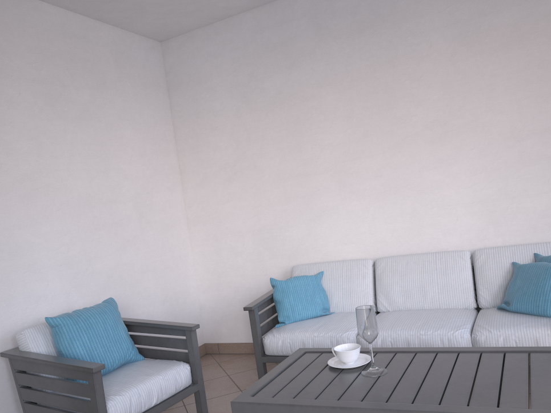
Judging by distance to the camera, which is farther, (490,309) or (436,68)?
(436,68)

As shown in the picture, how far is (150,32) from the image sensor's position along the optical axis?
4.38 m

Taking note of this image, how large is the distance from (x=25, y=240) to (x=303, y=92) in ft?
7.57

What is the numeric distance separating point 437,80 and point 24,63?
2.82m

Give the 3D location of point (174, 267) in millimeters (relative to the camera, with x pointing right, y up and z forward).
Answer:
(-879, -533, 4405)

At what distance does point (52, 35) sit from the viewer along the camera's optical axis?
11.7 ft

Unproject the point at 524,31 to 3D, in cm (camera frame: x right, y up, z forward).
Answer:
(164, 115, 335)

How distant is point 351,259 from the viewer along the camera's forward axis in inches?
157

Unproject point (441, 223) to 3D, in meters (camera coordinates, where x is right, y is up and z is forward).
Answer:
(1.19, -0.12, 3.66)

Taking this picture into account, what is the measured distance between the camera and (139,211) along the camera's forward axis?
4.11 meters

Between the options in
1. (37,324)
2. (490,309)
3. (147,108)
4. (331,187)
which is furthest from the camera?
(147,108)

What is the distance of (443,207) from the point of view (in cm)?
365

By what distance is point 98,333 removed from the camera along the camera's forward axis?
117 inches

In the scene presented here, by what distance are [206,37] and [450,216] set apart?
2.55 m

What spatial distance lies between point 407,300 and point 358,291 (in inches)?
13.9

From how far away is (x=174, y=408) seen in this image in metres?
3.40

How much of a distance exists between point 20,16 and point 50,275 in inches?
67.9

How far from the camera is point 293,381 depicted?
2.23 m

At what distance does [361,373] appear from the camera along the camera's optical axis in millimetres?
2191

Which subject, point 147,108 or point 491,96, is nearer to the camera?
point 491,96

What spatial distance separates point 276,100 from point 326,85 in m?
0.44

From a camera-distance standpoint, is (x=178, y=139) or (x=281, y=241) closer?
(x=281, y=241)

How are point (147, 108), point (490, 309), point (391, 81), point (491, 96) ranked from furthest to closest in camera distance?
point (147, 108), point (391, 81), point (491, 96), point (490, 309)
